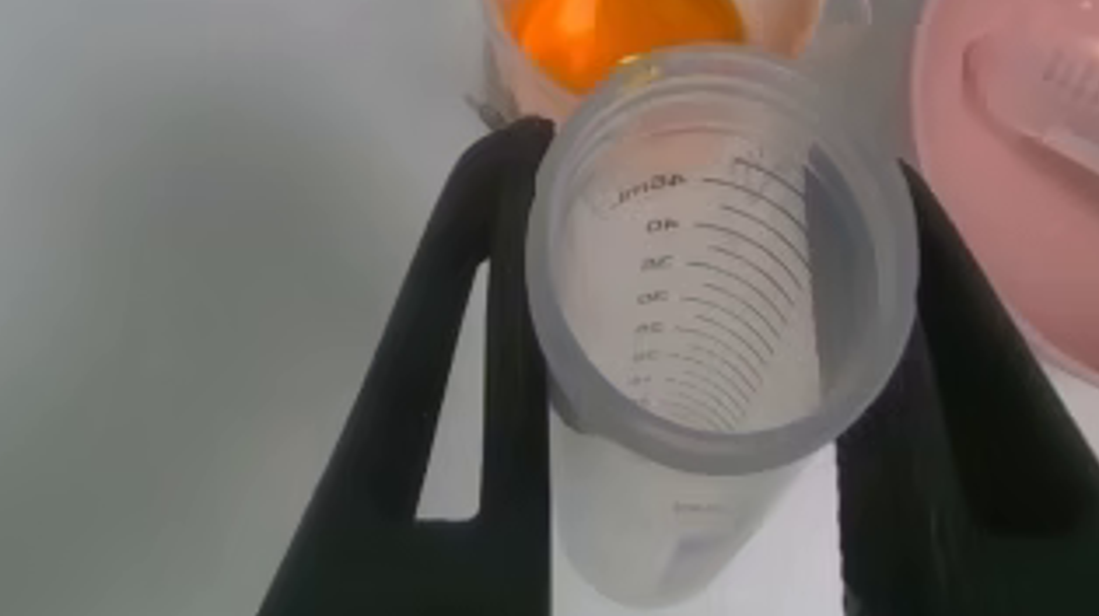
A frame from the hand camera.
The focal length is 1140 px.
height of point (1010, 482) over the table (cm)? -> approx. 25.1 cm
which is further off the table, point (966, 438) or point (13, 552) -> point (966, 438)
